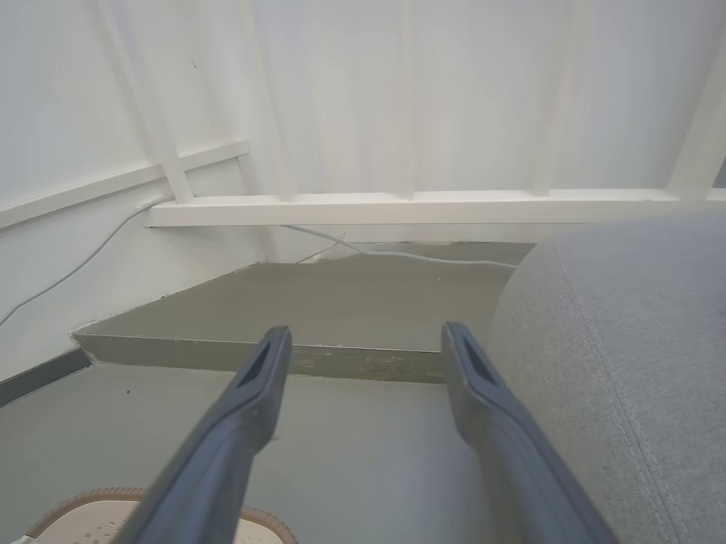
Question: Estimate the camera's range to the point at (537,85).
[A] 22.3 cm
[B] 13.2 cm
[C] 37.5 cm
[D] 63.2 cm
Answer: [D] 63.2 cm

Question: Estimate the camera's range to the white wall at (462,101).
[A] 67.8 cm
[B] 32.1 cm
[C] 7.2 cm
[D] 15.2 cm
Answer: [A] 67.8 cm

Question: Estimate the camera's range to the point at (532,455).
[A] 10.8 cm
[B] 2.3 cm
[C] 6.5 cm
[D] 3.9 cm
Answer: [C] 6.5 cm

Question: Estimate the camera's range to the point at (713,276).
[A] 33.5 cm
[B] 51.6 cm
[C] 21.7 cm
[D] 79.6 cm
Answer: [C] 21.7 cm

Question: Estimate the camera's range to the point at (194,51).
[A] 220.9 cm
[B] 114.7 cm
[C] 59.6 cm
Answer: [C] 59.6 cm

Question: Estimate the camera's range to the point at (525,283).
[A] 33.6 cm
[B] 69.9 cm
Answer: [A] 33.6 cm

